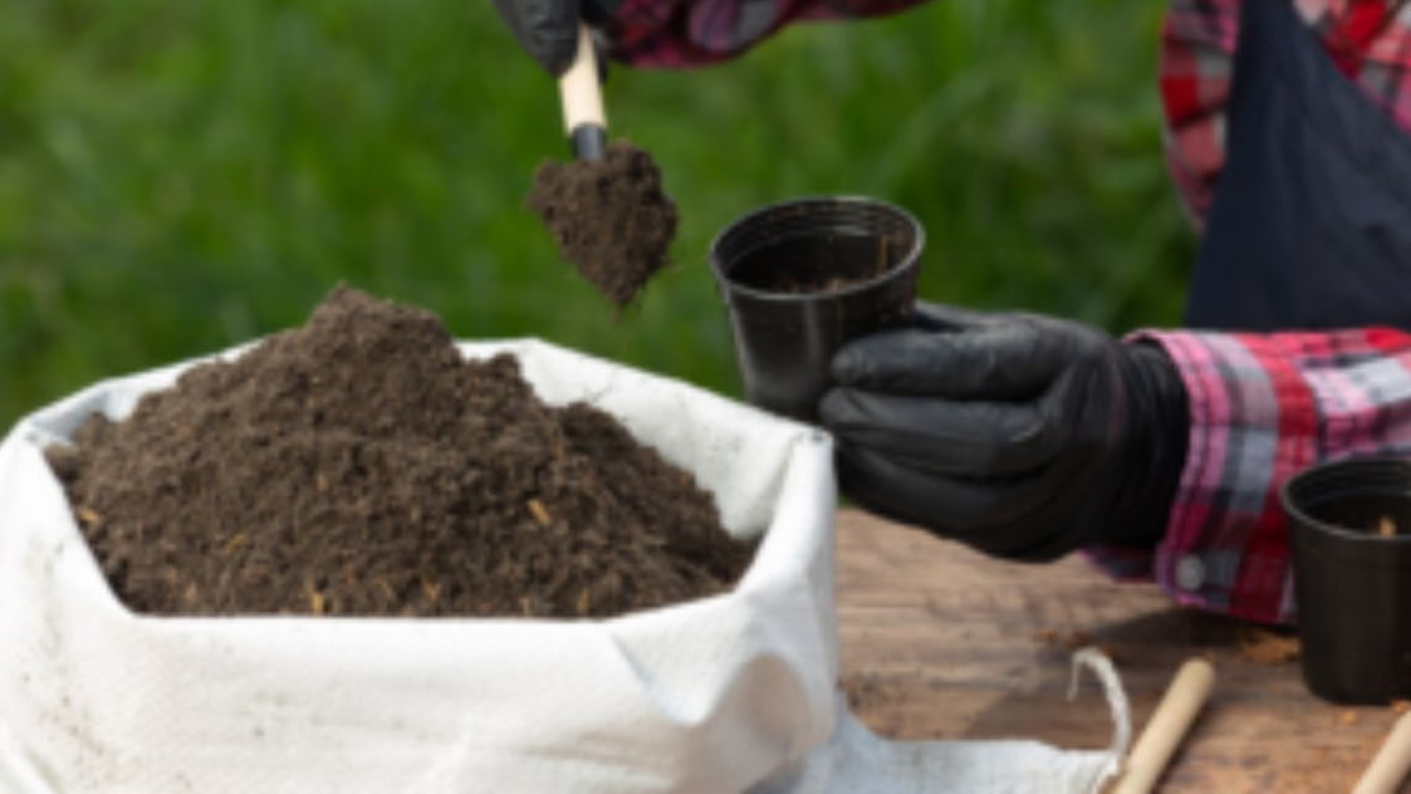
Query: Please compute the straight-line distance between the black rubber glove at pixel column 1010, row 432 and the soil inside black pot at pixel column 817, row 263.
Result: approximately 10.9 cm
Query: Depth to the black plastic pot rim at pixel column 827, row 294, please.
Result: approximately 104.9 cm
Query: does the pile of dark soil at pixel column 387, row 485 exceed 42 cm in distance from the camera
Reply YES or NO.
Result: YES
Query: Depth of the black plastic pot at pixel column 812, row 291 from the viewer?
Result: approximately 112.8 cm
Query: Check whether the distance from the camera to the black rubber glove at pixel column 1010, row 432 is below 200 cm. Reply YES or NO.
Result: YES
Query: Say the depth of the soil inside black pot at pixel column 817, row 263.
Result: approximately 112.7 cm
